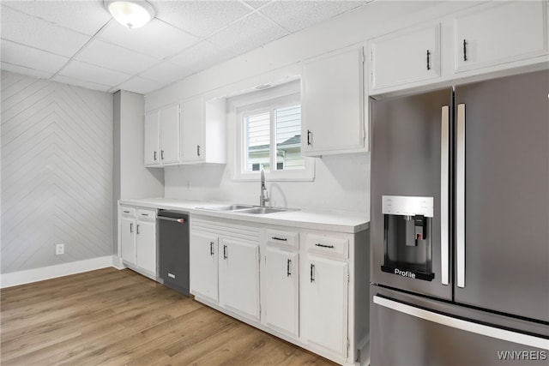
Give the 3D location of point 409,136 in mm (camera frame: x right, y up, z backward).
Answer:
(707, 243, -1522)

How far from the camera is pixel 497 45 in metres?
1.60

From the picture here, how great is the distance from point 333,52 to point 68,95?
3552 millimetres

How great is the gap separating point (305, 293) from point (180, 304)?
4.81ft

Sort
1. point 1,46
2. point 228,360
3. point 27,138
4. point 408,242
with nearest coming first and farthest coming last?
point 408,242, point 228,360, point 1,46, point 27,138

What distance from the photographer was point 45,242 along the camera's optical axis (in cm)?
364

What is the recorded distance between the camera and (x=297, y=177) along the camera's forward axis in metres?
2.85

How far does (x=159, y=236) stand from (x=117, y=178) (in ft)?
4.64

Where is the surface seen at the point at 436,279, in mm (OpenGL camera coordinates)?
(794, -472, -1428)

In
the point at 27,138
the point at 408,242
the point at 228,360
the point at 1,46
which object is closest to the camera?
the point at 408,242

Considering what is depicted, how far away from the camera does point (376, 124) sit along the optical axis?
5.40 feet

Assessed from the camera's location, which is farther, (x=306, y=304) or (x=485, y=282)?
(x=306, y=304)

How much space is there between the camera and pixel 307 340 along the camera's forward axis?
6.54ft

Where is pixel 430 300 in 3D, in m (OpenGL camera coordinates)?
(0.78, -0.59, -1.46)

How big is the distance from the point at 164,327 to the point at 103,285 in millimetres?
1459

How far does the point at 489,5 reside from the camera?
64.0 inches

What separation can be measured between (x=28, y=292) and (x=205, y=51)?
3.22 meters

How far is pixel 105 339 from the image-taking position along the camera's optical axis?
2213mm

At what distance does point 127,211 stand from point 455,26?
12.9 ft

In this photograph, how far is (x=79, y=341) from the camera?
2193 millimetres

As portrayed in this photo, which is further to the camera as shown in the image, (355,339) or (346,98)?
(346,98)

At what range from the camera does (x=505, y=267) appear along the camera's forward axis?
1252 mm

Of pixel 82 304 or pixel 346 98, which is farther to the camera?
pixel 82 304
